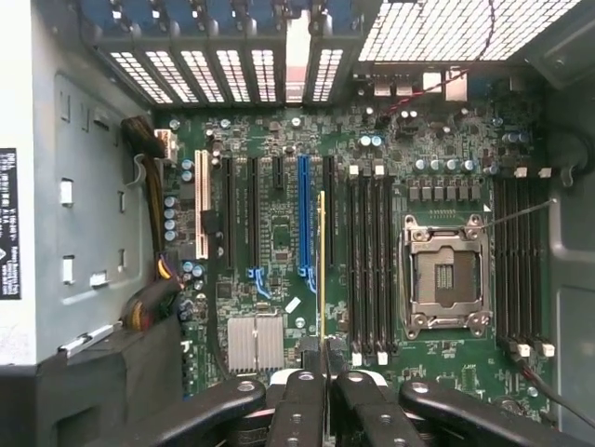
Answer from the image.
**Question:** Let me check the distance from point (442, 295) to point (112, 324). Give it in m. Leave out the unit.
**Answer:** 0.245

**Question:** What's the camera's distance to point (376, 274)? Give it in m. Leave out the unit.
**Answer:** 0.298

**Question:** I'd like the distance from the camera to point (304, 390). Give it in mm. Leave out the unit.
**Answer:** 102

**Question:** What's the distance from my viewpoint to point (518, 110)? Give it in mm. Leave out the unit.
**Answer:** 308

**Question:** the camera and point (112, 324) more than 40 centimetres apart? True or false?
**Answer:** false

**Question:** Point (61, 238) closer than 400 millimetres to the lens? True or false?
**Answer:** true

